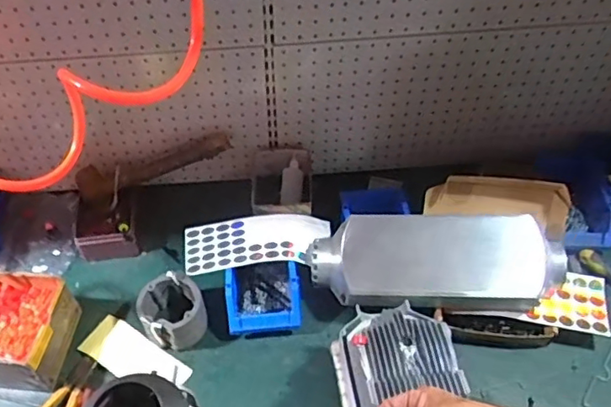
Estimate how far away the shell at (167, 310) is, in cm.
92.5
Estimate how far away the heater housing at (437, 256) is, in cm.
88.2
